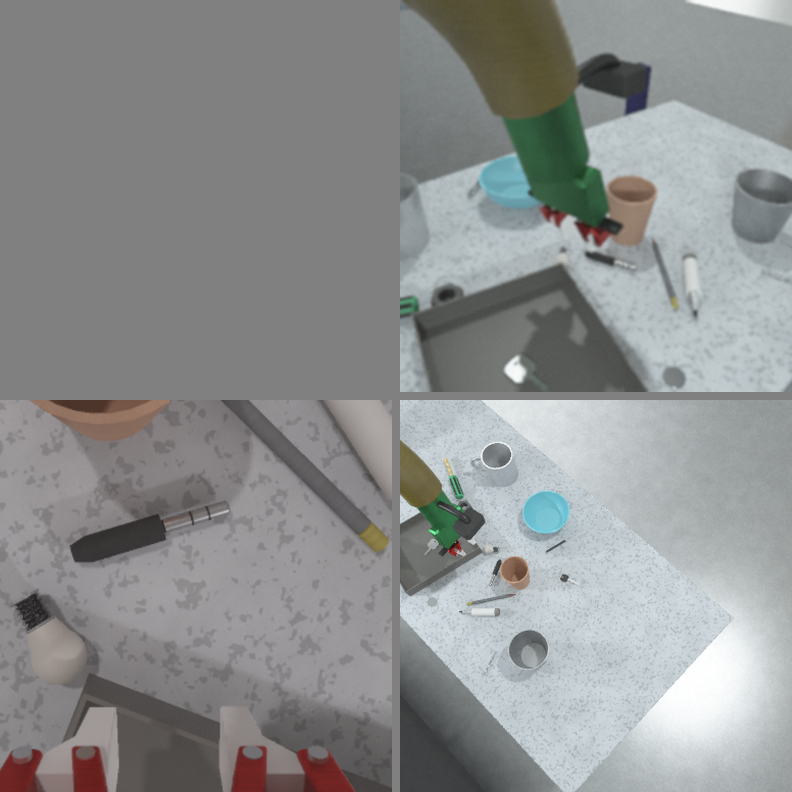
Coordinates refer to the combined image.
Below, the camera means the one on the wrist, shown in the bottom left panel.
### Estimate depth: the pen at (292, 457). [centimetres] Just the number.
22.8

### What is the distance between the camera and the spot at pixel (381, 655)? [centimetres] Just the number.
25.1

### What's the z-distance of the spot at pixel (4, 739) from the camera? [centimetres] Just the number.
23.2

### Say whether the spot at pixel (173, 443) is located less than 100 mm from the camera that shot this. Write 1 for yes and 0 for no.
0

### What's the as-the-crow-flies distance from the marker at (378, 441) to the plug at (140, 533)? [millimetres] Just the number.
106

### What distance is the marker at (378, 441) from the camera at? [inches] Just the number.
8.8

